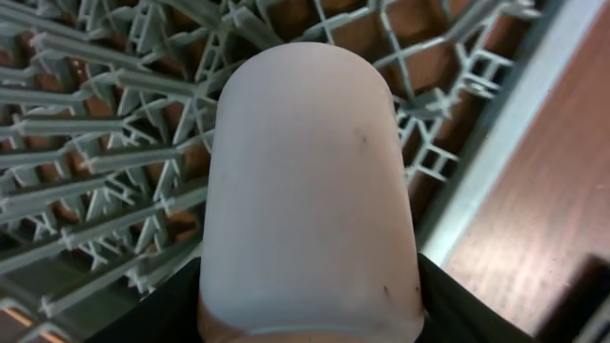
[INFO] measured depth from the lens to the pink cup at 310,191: 3.0 in.
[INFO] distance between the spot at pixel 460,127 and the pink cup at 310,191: 6.9 in.
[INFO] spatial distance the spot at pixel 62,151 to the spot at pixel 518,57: 14.3 in.
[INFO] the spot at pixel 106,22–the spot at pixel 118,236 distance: 7.0 in.
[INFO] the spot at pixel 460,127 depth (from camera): 8.3 in.
